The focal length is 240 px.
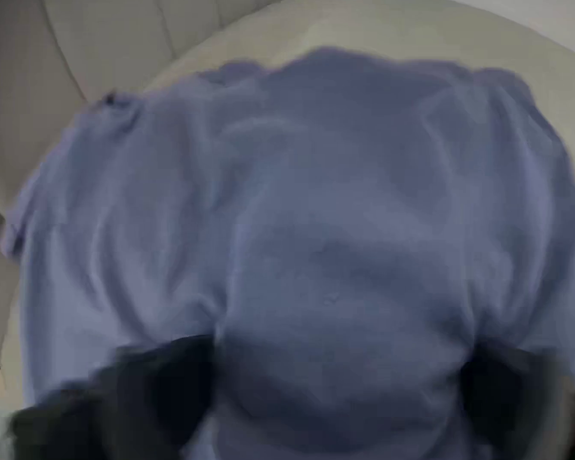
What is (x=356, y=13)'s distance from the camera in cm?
25.1

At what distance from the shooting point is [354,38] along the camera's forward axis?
0.635 feet

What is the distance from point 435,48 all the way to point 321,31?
127 mm

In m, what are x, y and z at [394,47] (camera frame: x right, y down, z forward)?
(0.092, -0.175, 0.174)

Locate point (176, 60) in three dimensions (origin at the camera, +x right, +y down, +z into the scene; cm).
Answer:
(-16.6, -22.9, 27.0)

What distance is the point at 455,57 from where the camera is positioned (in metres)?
0.16

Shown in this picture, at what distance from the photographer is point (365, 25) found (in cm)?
21.6

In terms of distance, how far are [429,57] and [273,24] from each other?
222mm

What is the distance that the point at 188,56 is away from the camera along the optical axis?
26.5cm

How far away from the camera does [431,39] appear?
0.18 m

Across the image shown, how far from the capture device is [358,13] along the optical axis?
24.8 cm

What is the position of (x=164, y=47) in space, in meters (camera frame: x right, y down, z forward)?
(-0.201, -0.267, 0.276)

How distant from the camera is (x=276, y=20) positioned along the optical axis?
270 millimetres

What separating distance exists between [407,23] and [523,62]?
0.16 meters

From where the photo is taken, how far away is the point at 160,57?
27.8cm

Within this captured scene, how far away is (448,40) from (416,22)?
74 millimetres
